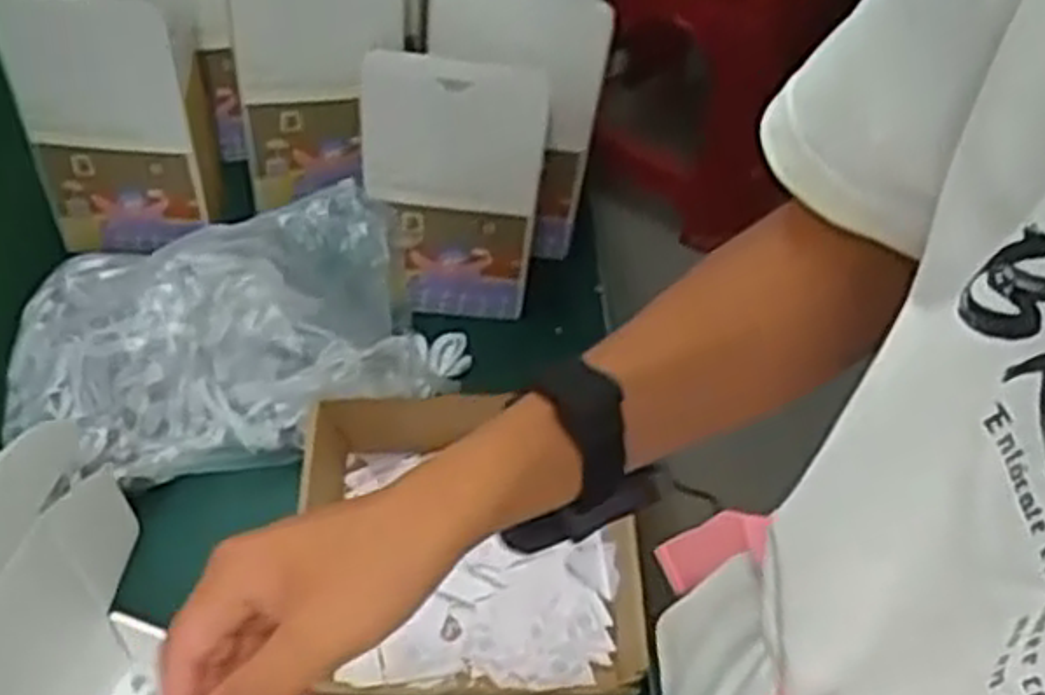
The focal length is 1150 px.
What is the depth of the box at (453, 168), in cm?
80.6
